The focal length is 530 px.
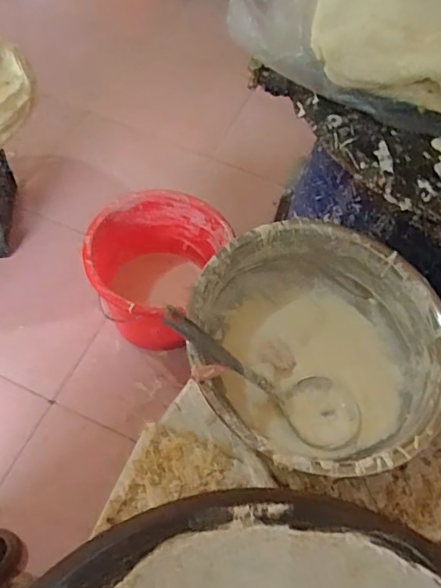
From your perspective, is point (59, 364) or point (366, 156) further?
point (59, 364)

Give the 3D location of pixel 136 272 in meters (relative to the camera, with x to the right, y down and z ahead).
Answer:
(-0.254, -0.067, 1.577)

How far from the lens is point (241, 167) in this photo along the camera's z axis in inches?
75.73

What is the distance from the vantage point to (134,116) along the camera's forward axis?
2007 mm

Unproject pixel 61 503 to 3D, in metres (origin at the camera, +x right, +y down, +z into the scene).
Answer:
(-0.380, 0.497, 1.277)

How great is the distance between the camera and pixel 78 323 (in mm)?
1496

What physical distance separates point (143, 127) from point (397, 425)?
61.45 inches

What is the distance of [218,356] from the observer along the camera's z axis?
74.3 cm

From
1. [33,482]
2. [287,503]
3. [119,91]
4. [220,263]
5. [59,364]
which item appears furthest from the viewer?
[119,91]

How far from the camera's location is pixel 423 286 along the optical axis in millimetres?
831

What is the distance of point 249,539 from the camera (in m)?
0.459

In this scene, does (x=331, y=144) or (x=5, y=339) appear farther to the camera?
(x=5, y=339)

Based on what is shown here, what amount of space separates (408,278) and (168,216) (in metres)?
0.701

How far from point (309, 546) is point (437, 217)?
0.533m

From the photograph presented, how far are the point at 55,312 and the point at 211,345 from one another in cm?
90.3

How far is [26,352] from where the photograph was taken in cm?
146.3

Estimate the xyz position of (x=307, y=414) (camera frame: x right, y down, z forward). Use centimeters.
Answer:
(13.4, 18.3, 82.6)

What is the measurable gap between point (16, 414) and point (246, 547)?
1.095m

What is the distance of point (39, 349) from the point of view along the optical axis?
1.464 metres

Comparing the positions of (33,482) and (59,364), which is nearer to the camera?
(33,482)

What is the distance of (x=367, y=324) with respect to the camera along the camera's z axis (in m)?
0.896

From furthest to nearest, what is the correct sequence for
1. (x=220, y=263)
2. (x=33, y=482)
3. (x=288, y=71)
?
1. (x=33, y=482)
2. (x=288, y=71)
3. (x=220, y=263)

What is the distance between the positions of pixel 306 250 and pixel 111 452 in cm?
76.2
